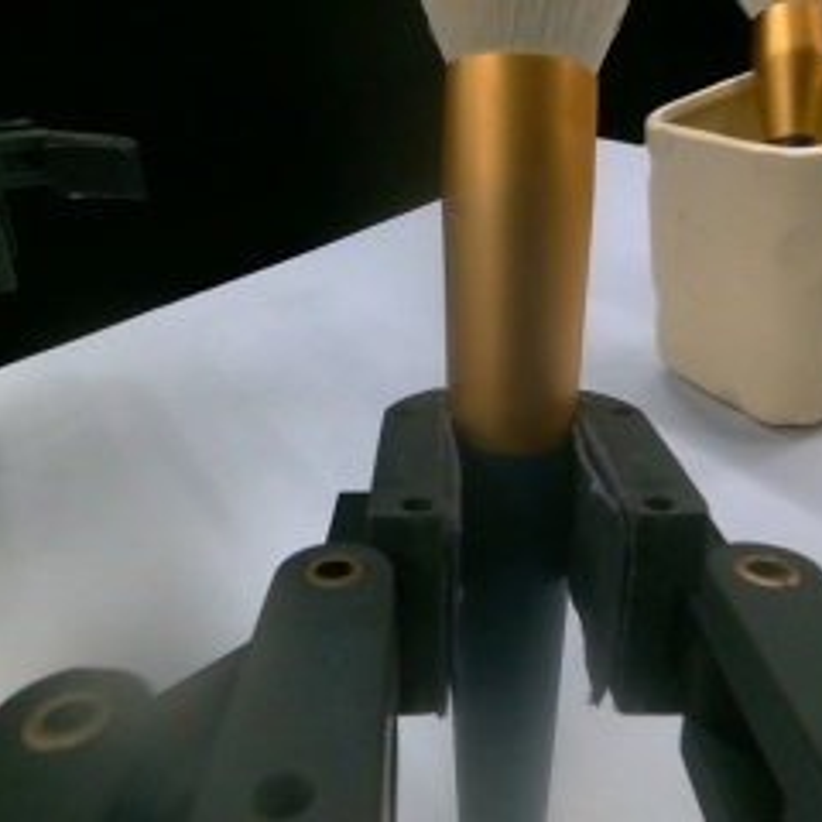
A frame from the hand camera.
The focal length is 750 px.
**Question:** Before I do anything, I need to know how wide the gold ferrule seen at (518, 169) is.
**Answer:** Approx. 0.015 metres.

**Question:** Along its longest axis, how long is the gold ferrule seen at (518, 169)?
**Answer:** Approx. 0.041 metres.

**Question:** What's the distance from my viewpoint to the cream square cup?
**Answer:** Approx. 0.227 metres.

**Question:** Depth reading at the gold ferrule seen at (518, 169)?
**Answer:** Approx. 0.074 metres.

